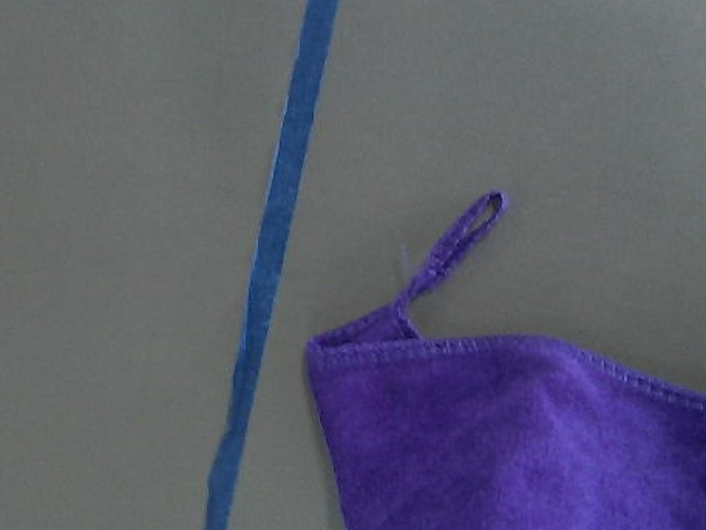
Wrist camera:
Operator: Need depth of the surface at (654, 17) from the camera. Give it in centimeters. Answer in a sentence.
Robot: The surface at (654, 17) appears at a camera distance of 22.4 centimeters.
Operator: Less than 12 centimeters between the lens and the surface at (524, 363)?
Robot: No.
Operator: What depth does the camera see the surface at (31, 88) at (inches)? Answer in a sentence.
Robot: In this image, the depth of the surface at (31, 88) is roughly 9.3 inches.
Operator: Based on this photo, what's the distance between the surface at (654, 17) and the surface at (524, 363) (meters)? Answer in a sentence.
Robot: The segment joining the surface at (654, 17) and the surface at (524, 363) has a length of 0.115 meters.
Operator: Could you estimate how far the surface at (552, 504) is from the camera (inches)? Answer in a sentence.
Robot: The estimated depth of the surface at (552, 504) from the camera is 8.4 inches.
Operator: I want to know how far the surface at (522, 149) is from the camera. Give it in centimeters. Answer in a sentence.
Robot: The z-distance from the camera to the surface at (522, 149) is 22.9 centimeters.
